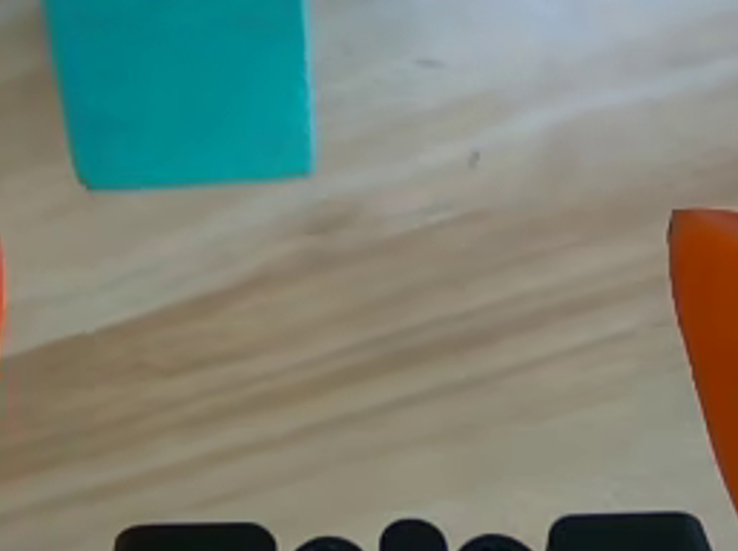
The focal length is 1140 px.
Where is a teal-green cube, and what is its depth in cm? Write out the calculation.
Location: (176, 24)
Edges: (53, 47), (305, 27)
Size in the image = √((305 - 53)² + (47 - 27)²) = 253 px
True size ≈ 4.0 cm
Depth = focal length × true size / size in the image = 1140 × 4.0 / 253 = 18.0 cm
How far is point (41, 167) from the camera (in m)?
0.236
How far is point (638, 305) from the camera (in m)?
0.251
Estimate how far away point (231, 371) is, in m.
0.263
